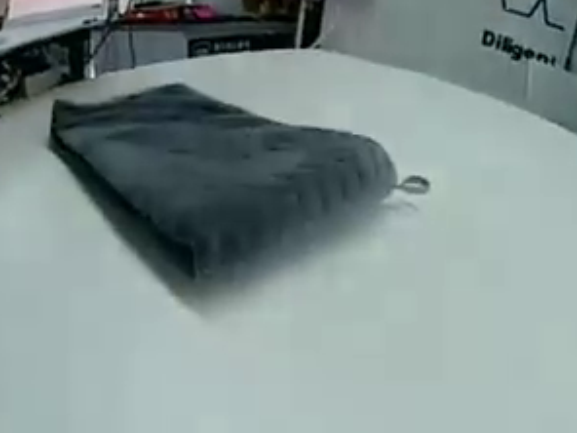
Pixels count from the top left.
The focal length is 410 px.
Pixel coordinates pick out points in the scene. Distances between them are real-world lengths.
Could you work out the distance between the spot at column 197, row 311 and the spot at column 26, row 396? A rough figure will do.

103 millimeters.

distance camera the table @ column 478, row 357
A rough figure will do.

197 millimeters.

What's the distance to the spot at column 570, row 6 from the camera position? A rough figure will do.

1843 millimeters.

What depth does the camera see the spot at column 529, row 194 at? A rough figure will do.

420 millimeters.

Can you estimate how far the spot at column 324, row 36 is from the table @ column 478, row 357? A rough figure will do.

2966 millimeters.

